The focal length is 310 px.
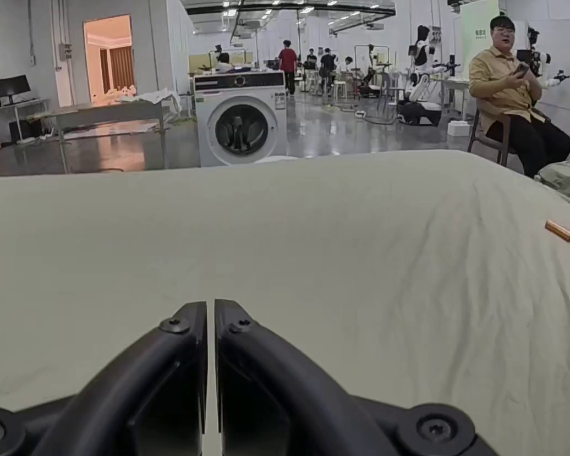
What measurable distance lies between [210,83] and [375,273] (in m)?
1.715

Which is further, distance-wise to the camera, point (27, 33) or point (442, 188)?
point (27, 33)

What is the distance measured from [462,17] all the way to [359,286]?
20.472ft

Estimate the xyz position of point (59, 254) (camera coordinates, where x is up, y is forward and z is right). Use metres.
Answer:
(-0.066, 0.459, -0.395)

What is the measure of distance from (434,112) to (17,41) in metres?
7.979

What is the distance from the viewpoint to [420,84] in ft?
14.288

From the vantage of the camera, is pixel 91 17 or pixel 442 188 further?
pixel 91 17

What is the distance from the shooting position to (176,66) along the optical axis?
6.036 m

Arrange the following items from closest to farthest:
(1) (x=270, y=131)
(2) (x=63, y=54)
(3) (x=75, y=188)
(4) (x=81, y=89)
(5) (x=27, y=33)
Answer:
(3) (x=75, y=188), (1) (x=270, y=131), (5) (x=27, y=33), (2) (x=63, y=54), (4) (x=81, y=89)

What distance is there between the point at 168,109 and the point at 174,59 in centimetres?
511.6

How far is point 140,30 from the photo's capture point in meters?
5.156

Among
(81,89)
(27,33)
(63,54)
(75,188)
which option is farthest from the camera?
(81,89)

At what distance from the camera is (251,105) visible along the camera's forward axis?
1.875m

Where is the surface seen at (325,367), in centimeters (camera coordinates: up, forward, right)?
(-15.0, 32.3, 4.8)

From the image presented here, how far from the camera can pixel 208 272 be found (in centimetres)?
46.1

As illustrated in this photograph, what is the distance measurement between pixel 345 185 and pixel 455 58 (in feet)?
23.899

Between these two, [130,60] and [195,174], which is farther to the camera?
[130,60]

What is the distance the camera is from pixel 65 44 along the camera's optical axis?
4663 millimetres

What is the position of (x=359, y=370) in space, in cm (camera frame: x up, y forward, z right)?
(-15.4, 31.8, 8.4)

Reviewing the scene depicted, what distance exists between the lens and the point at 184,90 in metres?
6.511

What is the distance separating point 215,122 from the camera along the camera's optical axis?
187.9 cm

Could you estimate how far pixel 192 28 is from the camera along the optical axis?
20.771 feet

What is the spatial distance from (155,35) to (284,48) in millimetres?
3188
